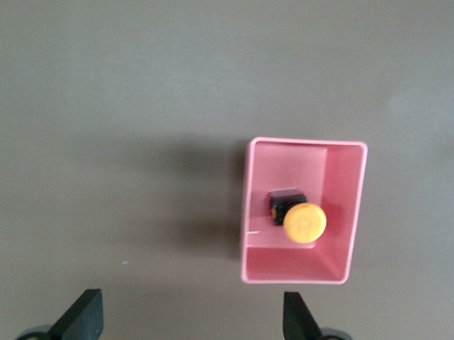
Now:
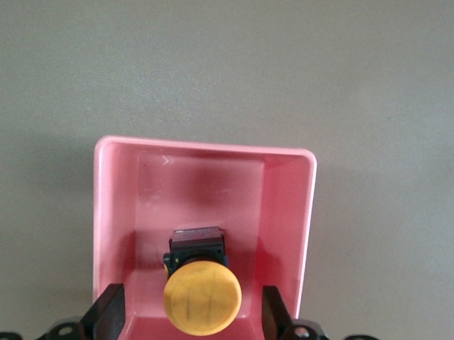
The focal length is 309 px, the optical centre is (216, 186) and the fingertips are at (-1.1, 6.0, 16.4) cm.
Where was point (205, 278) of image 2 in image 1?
[308, 211]
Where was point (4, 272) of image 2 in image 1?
[166, 217]
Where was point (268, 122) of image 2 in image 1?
[328, 122]
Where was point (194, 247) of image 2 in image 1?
[290, 199]
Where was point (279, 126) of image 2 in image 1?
[336, 125]
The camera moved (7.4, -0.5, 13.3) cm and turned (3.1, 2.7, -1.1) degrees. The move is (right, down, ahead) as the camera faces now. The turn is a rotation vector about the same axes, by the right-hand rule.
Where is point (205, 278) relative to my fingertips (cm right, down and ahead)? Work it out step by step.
In image 1: (308, 211)
Lens distortion: small
With the camera's turn undone = (308, 211) rotated by (-3.1, -2.7, 1.1) degrees = (292, 229)
Disparity in x = 292 - 205 = 87 px
Pixels from centre = 292 - 216 = 76 px
Depth = (focal length * move right - pixels from centre * move ahead) / disparity = (309 * 7.4 - 76 * 13.3) / 87 = (2286.6 - 1010.8) / 87 = 1275.8 / 87 = 14.7 cm
Right of the camera = (x - centre x) * depth / focal length = (205 - 216) * 14.7 / 309 = -0.5 cm
Down from the camera = (y - centre y) * depth / focal length = (278 - 186) * 14.7 / 309 = 4.4 cm
Offset = (right, down, depth) - fingertips = (-0.5, 4.4, 14.7) - (-1.1, 6.0, 16.4) = (0.6, -1.6, -1.7) cm
Between the fingers? maybe
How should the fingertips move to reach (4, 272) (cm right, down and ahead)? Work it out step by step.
In image 1: (166, 217)
Lens distortion: small
With the camera's turn undone = (166, 217) rotated by (-3.1, -2.7, 1.1) degrees = (150, 233)
Disparity in x = 150 - 4 = 146 px
Pixels from centre = 150 - 216 = -66 px
Depth = (focal length * move right - pixels from centre * move ahead) / disparity = (309 * 7.4 - (-66) * 13.3) / 146 = (2286.6 - (-877.8)) / 146 = 3164.4 / 146 = 21.7 cm
Right of the camera ~ -15.1 cm
Down from the camera ~ 6.1 cm
Offset = (right, down, depth) - fingertips = (-15.1, 6.1, 21.7) - (-1.1, 6.0, 16.4) = (-14.0, 0.1, 5.3) cm
Between the fingers? no
